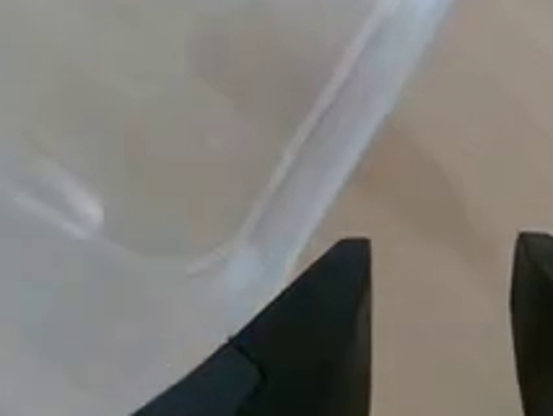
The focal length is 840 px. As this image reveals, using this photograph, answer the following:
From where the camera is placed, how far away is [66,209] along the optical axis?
0.204 metres

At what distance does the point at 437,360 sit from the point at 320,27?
85 millimetres

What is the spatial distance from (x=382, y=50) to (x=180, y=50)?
0.047 m

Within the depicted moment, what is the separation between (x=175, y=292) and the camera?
0.675 ft

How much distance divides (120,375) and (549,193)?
0.366 ft

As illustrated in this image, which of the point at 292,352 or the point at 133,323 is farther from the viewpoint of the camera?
the point at 133,323

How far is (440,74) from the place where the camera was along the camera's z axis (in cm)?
19.4

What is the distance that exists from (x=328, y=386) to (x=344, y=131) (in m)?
0.134

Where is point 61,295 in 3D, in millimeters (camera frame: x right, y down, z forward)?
(-50, 20, 207)

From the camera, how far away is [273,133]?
19.8cm

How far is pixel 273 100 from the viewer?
0.197 meters

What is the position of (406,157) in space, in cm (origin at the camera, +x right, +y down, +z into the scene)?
(3.1, -1.2, 19.7)

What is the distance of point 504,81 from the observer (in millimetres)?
193

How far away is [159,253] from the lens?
0.204 m

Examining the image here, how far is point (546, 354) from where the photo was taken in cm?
8.9

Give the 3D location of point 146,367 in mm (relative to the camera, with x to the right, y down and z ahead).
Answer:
(-30, 38, 209)

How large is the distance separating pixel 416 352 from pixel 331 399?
0.464 ft

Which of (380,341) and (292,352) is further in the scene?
(380,341)

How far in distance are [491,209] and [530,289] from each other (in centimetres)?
10.8

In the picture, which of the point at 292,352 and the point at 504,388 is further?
the point at 504,388

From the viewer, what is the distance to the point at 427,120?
19.6 centimetres
